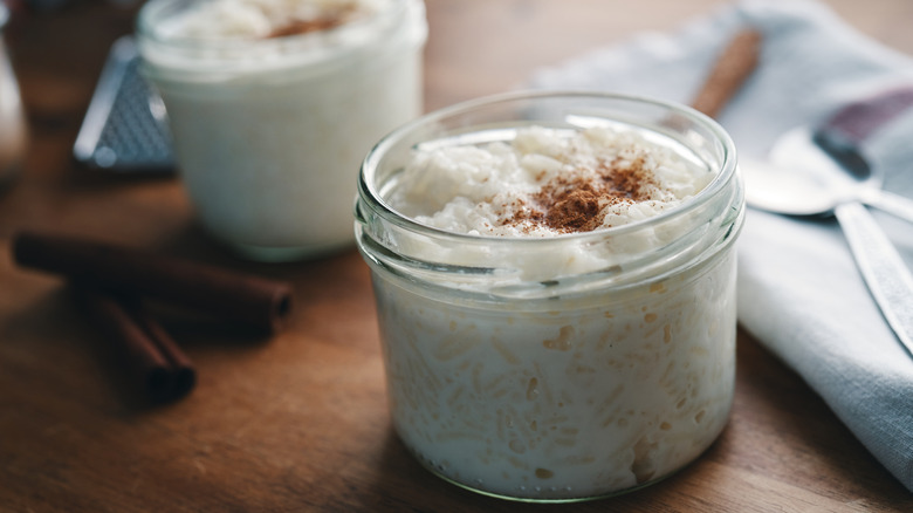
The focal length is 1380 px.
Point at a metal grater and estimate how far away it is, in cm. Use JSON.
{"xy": [124, 120], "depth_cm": 50.3}
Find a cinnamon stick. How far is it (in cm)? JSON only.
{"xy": [158, 276], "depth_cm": 38.9}
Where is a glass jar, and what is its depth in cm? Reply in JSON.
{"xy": [558, 317], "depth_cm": 27.8}
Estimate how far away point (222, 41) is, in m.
0.395
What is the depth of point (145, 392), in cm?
36.0
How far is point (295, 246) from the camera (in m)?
0.422
